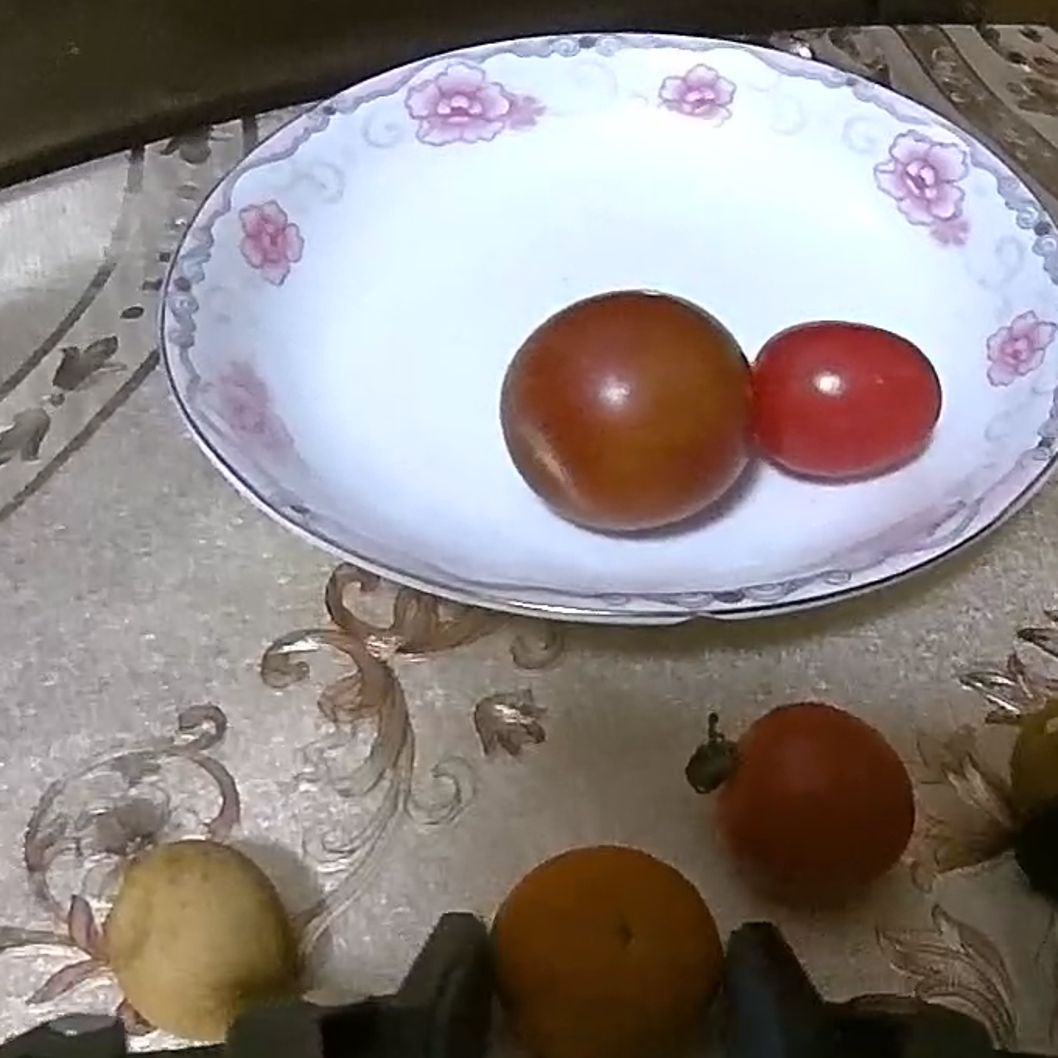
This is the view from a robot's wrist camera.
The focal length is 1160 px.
If the dark tomato located at <627, 400> tows the red cherry tomato located at <844, 400> behind it, which way is the pair heading in the image, left or right? left
If x increases rightward in the image, is the image x of the dark tomato located at <627, 400> minus the image x of the red cherry tomato located at <844, 400> negative or positive? negative
Does hugging the right side of the frame give more or less clearance from the white flowered plate located at <360, 282> than hugging the left side? more
Were the photo reflected across its horizontal midline, where would the white flowered plate located at <360, 282> end up, right or left? left
